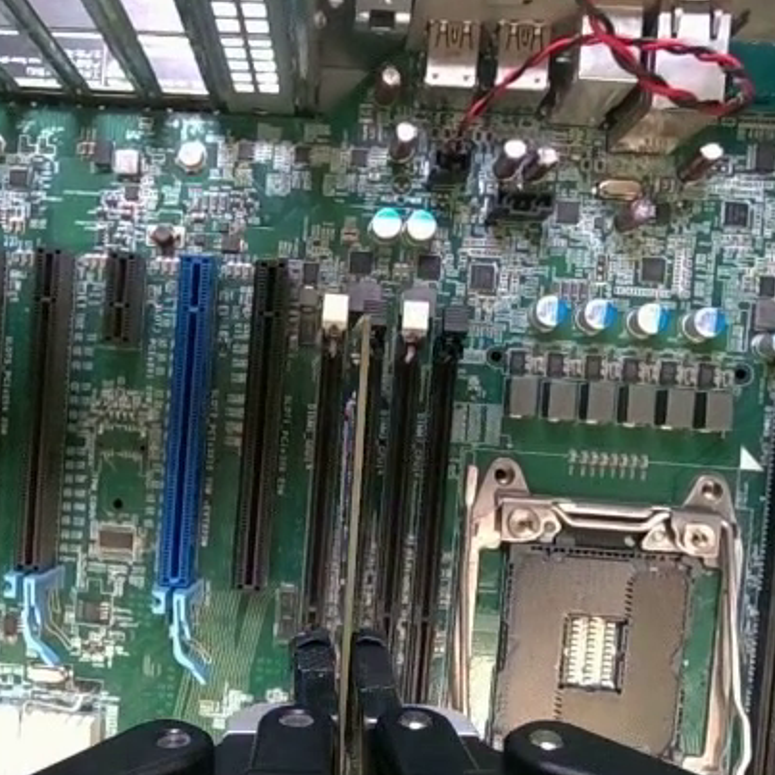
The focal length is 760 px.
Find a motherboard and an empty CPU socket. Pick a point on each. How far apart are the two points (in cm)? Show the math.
Motherboard: at (106, 420), depth ≈ 21.7 cm
Empty CPU socket: at (595, 643), depth ≈ 20.7 cm
Difference across the image ≈ 15.0 cm
Depth difference = 21.7 - 20.7 = 1.0 cm
Straight-line distance = √(difference across the image² + depth difference²) = √(15.0² + 1.0²) = 15.0 cm
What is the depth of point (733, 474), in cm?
20.5
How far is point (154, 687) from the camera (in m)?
0.22
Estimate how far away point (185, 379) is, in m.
0.20
